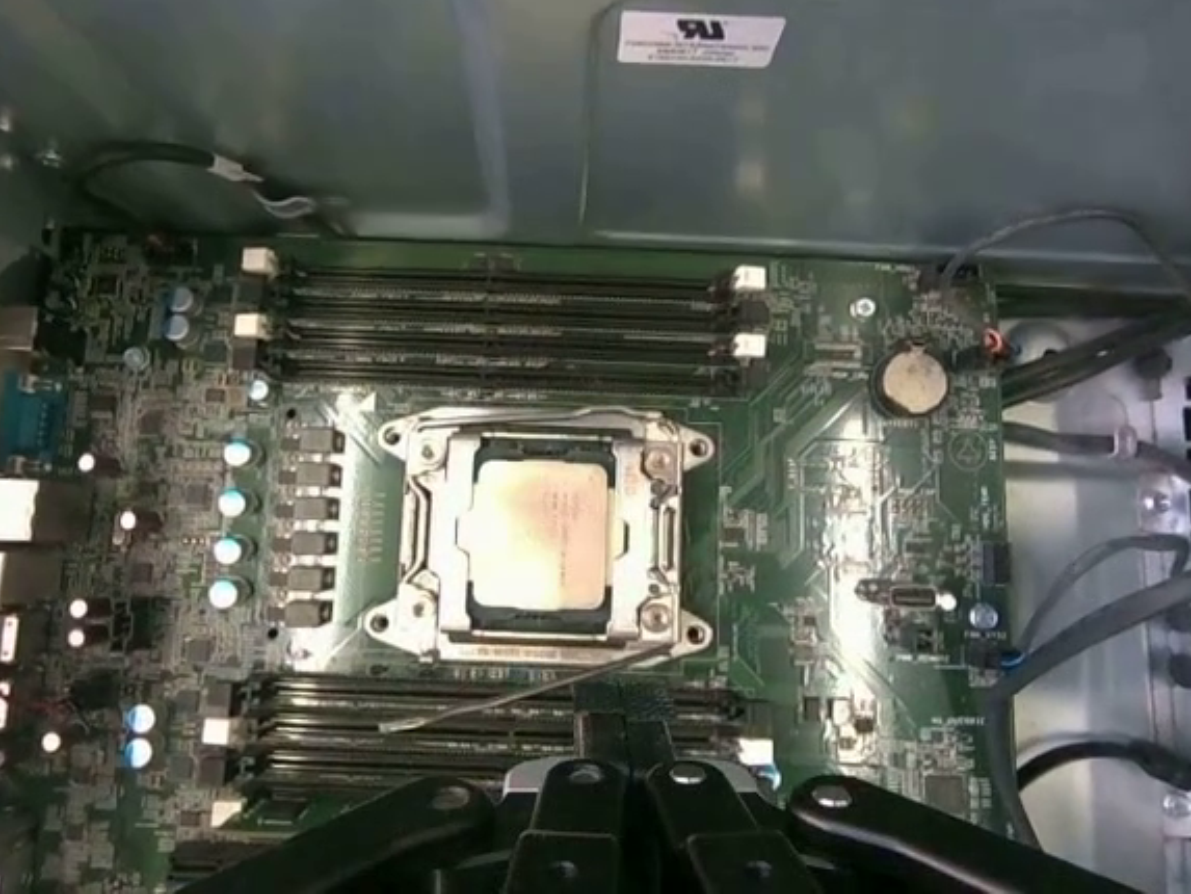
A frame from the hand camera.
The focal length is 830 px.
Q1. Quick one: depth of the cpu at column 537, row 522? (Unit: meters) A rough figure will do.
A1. The depth is 0.25 m.

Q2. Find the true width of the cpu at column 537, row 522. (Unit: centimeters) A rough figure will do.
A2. About 4 cm across.

